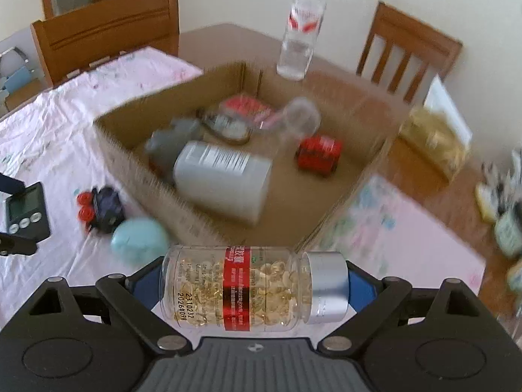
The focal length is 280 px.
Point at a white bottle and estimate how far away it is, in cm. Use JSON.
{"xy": [307, 10], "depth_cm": 40.7}
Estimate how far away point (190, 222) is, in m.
0.21
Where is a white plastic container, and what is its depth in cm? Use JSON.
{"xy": [226, 180], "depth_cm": 23.7}
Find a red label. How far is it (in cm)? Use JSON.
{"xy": [236, 268], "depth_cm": 11.1}
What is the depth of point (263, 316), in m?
0.10
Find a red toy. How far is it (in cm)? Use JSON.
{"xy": [317, 155], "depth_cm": 32.5}
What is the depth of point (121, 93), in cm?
42.4
